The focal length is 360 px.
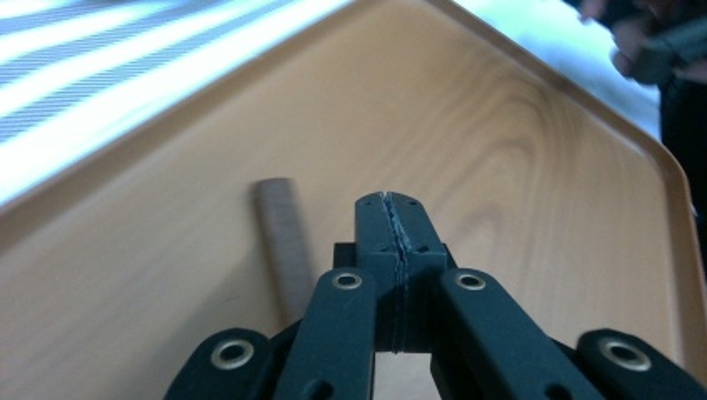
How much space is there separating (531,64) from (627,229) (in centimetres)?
14.6

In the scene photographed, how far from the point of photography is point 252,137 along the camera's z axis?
6.45 inches

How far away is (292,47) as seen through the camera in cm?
19.9

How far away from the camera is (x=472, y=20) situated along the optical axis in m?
0.29

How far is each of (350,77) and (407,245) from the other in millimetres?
153

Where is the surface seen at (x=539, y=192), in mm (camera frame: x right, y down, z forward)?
(110, -5, 214)

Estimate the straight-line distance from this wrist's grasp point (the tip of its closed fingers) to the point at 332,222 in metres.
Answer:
0.05

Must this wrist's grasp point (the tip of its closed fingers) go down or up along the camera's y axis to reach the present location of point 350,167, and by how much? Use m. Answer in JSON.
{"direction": "up", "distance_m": 0.023}

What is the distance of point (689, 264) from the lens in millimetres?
218

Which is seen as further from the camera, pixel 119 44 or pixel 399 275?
pixel 119 44

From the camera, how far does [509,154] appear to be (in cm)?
22.4

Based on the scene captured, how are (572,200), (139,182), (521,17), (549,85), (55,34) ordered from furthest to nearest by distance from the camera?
(521,17) > (549,85) > (572,200) > (55,34) > (139,182)

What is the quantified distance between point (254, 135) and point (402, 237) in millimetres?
105

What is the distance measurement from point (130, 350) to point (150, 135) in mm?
80

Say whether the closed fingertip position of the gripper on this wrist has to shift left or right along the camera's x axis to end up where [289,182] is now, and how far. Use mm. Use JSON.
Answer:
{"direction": "left", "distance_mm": 38}

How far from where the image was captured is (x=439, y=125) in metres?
0.21

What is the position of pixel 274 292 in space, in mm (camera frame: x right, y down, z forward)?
(-29, 34, 131)

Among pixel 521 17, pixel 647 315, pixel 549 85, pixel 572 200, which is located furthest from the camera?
pixel 521 17

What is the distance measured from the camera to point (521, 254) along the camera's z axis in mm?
183

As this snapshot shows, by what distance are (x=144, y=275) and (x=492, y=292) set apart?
0.358ft

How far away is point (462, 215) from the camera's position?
18.3 cm

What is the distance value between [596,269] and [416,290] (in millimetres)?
168

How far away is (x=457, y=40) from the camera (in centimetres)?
27.8

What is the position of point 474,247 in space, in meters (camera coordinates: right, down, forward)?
(0.058, 0.023, 0.174)

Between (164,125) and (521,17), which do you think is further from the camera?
(521,17)

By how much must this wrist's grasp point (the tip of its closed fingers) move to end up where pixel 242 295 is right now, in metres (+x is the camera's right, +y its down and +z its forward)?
(-0.049, 0.026, 0.013)

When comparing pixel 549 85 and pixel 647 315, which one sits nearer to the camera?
pixel 647 315
